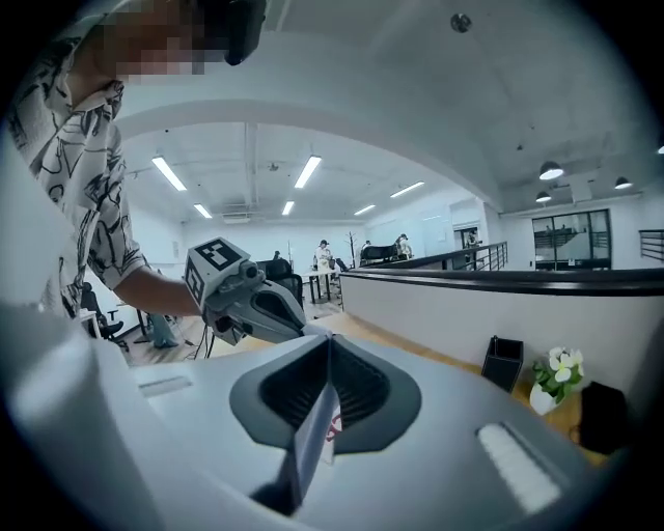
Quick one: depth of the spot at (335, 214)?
240.4 in

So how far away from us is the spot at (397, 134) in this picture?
47.3 in

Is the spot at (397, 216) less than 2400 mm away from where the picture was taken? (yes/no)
no

